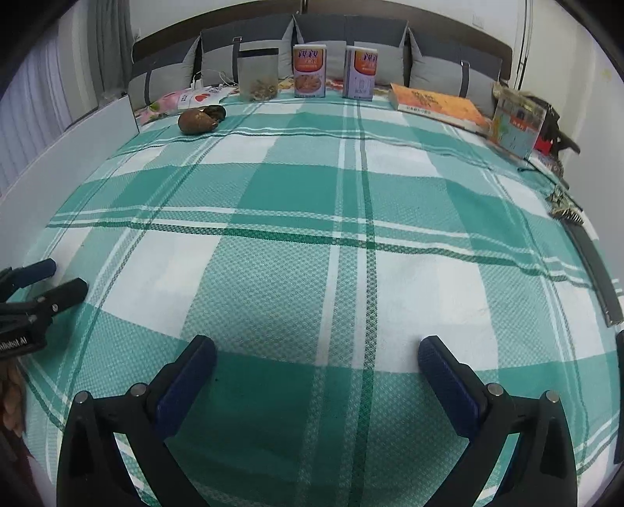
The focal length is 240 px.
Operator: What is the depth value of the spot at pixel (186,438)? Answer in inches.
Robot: ~3 inches
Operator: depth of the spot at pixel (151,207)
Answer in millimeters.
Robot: ~177 millimeters
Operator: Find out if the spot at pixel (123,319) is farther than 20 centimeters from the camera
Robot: nope
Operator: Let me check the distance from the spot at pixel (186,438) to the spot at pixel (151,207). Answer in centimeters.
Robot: ~19 centimeters
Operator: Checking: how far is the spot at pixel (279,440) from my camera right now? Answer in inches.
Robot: ~3 inches
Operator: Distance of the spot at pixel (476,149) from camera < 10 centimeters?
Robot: nope
